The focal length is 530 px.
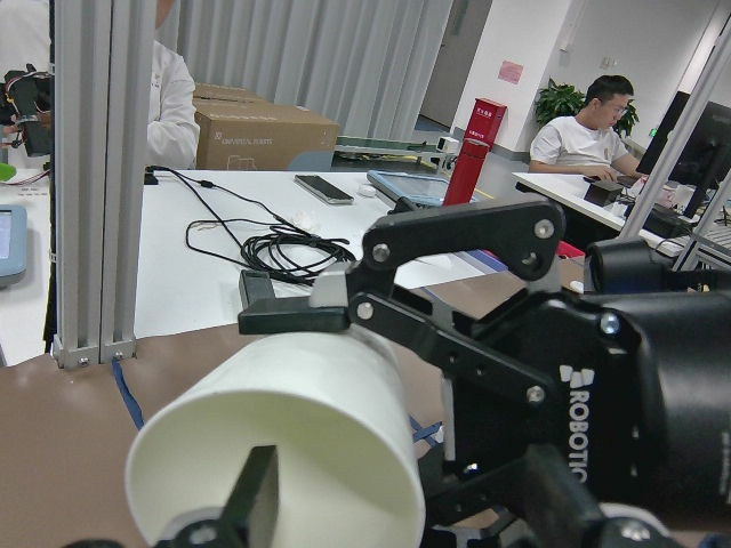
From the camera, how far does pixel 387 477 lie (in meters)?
0.14

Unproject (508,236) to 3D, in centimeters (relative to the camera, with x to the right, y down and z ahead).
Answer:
(4.2, -1.2, 16.0)

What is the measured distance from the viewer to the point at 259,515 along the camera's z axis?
0.13 m

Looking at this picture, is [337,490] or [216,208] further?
[216,208]

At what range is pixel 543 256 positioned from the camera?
0.16 meters

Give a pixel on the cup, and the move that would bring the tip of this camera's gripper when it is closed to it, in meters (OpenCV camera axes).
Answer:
[287,446], offset (-0.035, -0.011, -0.016)

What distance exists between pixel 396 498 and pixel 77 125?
37.8 centimetres

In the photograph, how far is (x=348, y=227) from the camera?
118.9 centimetres

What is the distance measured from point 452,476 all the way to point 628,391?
63 millimetres

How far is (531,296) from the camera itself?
0.552ft

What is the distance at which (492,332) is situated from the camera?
0.571 feet

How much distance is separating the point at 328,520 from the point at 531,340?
80 millimetres

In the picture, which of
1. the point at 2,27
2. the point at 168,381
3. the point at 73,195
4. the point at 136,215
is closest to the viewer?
the point at 73,195

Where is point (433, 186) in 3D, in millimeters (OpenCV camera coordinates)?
(188, -259, 1529)

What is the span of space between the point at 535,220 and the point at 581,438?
0.235ft

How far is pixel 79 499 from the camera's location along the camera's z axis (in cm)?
38.9

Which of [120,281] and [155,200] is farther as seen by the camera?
[155,200]

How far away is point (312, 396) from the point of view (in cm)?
12.8
